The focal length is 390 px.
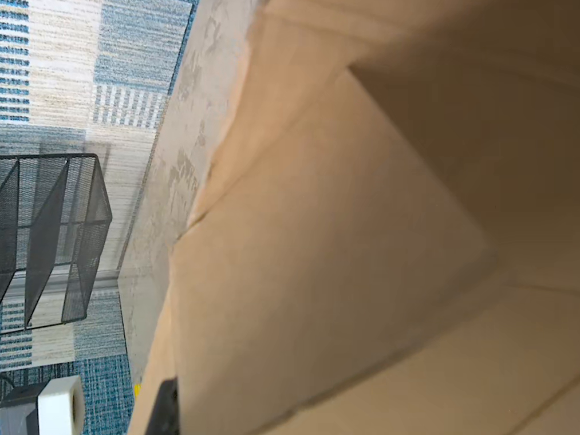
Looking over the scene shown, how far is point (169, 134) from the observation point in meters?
0.51

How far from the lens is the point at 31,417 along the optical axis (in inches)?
8.32

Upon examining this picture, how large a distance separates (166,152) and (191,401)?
1.610ft

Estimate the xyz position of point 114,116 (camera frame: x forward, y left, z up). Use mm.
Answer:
(536, 264, 144)

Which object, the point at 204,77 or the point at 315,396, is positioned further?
the point at 204,77

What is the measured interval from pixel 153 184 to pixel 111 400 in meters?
0.45

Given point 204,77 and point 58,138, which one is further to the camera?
point 58,138

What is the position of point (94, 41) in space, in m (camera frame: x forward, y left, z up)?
(0.438, 0.247, 0.212)

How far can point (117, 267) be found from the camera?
0.84m

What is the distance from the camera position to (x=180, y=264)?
0.296 ft

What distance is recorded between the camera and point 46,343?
2.392 ft

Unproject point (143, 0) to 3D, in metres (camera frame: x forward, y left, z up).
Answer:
(0.429, 0.176, 0.249)

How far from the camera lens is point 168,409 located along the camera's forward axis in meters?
0.08

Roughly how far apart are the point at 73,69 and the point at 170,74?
13.7 centimetres

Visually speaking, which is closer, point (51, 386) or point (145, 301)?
point (51, 386)

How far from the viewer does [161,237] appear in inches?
21.72

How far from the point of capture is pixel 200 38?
0.42 metres

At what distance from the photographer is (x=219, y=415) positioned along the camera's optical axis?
0.07m

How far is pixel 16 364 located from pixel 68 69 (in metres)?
0.57

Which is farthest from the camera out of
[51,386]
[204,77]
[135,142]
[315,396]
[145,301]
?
[145,301]

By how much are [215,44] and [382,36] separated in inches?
14.43

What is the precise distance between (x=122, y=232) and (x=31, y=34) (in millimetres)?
437

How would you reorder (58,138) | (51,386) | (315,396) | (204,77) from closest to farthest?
(315,396)
(51,386)
(204,77)
(58,138)
